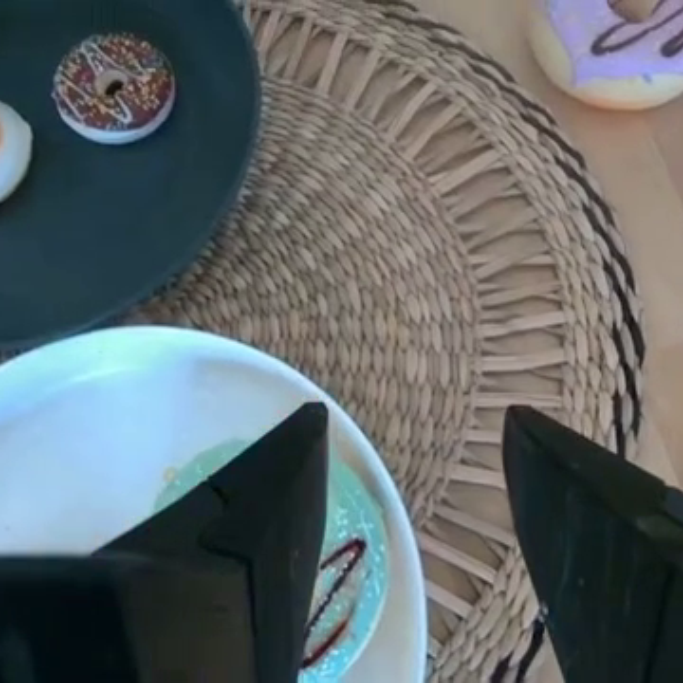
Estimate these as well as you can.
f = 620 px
Input: Suppose someone at the camera is told the green donut near column 350, row 554 is rightward of the brown mini near column 112, row 86. Were they told the truth?
Output: yes
Input: Suppose a pointer is wrongly resting on the brown mini near column 112, row 86 instead of the green donut near column 350, row 554. To fix it, should it slide right or left in the picture?
Output: right
